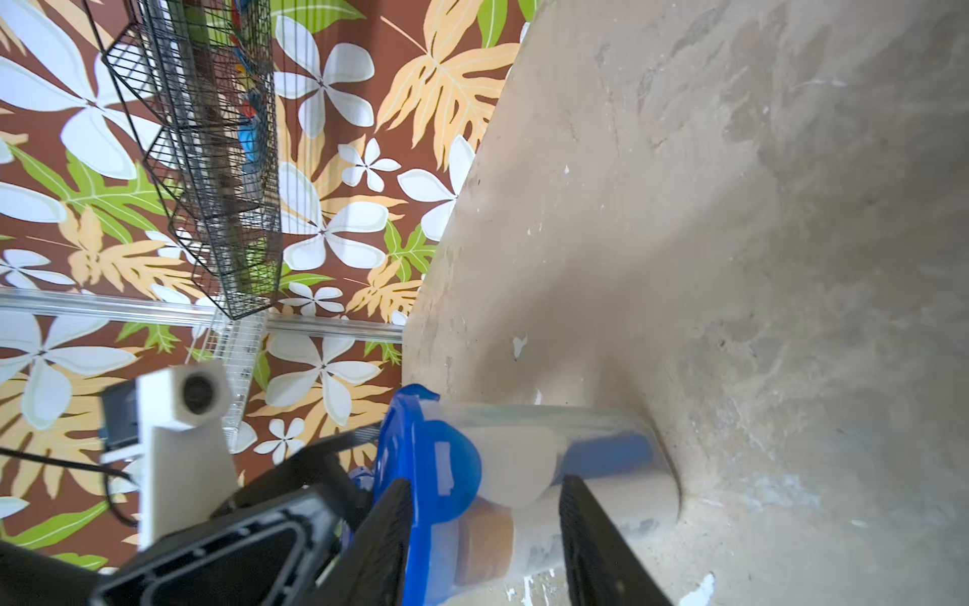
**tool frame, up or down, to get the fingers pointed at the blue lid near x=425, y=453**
down

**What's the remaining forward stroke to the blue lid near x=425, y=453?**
about 33 millimetres

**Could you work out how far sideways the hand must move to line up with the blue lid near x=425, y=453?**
24 millimetres to the left

